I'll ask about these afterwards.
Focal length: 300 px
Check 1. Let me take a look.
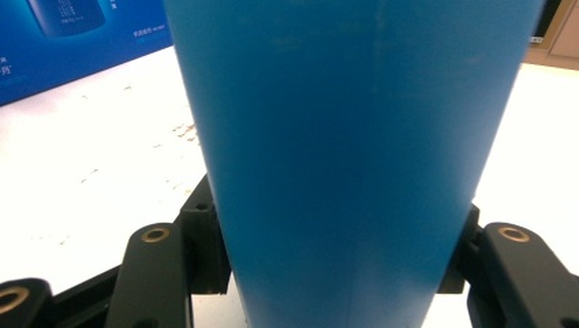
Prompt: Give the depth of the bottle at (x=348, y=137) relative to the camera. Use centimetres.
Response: 4.4 centimetres

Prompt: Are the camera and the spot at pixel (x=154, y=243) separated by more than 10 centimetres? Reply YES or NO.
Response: NO

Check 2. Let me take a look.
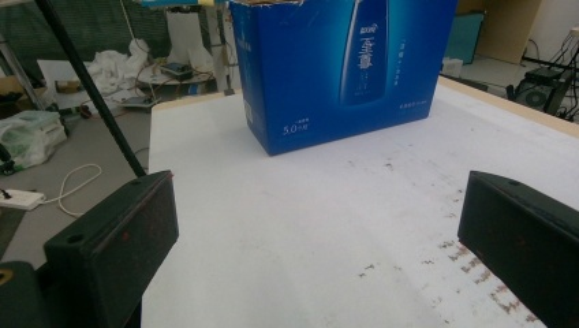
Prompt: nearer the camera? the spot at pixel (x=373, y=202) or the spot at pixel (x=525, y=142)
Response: The spot at pixel (x=373, y=202)

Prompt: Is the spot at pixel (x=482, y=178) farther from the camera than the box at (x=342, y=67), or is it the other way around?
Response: The box at (x=342, y=67)

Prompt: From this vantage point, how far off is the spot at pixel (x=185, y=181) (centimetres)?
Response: 36.3 centimetres

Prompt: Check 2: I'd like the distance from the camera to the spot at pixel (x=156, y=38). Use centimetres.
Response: 289.0 centimetres

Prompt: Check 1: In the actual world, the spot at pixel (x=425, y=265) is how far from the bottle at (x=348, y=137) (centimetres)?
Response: 3.8 centimetres

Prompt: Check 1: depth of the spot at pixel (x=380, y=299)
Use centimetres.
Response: 6.4 centimetres

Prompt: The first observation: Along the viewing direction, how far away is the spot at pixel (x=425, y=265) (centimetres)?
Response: 6.3 centimetres

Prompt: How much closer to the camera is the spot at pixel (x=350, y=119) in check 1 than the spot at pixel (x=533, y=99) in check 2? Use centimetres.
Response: 141.5 centimetres

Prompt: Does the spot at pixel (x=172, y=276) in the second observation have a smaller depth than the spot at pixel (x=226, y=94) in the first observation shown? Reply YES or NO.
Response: NO

